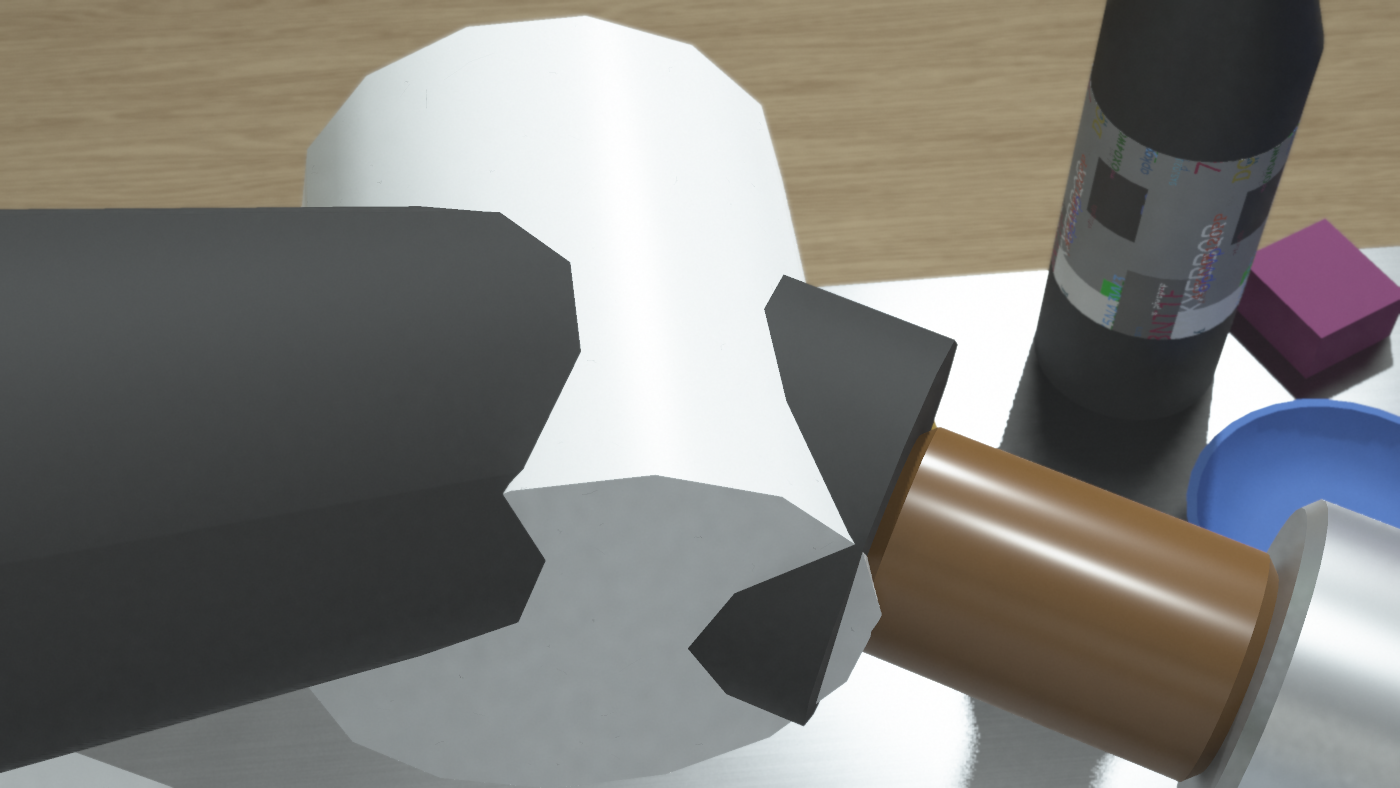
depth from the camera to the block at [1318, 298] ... 0.635 meters
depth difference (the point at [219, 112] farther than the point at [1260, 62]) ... 1.232 meters
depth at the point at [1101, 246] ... 0.580 meters
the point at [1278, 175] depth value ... 0.559 meters
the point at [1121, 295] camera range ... 0.587 meters
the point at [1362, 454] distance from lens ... 0.609 meters
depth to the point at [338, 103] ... 1.756 meters
